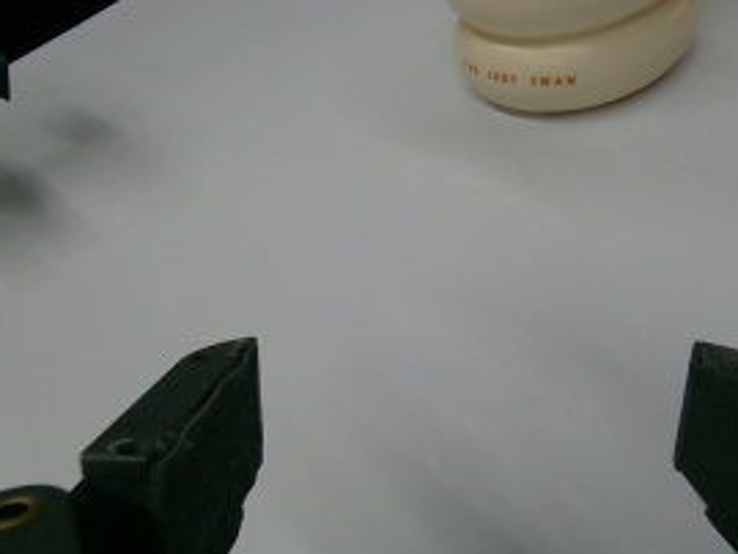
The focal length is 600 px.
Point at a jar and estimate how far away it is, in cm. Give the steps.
Location: (577, 56)
Endpoints: (459, 57), (681, 57)
Size in the image = 681 − 459 = 222 px
True size ≈ 8.6 cm
Distance = focal length × true size ÷ size in the image = 600 × 8.6 ÷ 222 = 23.2 cm
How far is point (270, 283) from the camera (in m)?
0.23
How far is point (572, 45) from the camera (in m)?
0.21
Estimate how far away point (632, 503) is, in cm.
14.1
